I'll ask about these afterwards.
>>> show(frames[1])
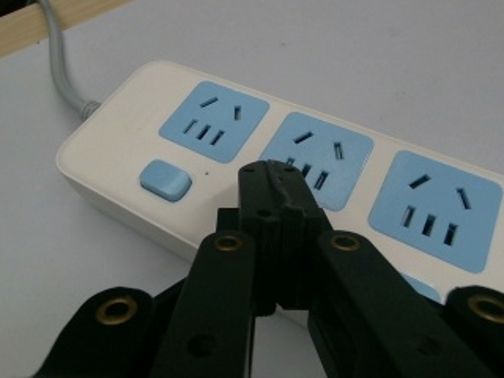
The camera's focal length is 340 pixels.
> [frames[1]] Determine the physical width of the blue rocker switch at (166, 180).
around 0.5 inches
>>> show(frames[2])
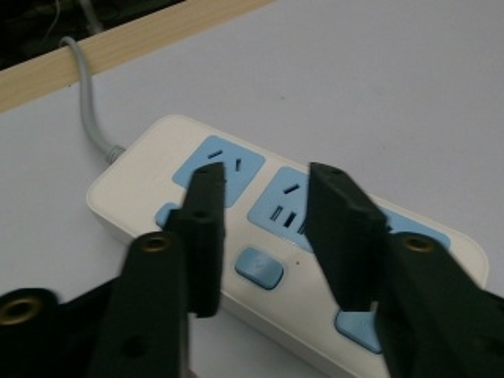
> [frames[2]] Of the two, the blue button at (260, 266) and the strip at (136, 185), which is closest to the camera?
the blue button
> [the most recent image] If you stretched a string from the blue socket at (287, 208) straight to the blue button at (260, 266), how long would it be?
around 1.1 inches
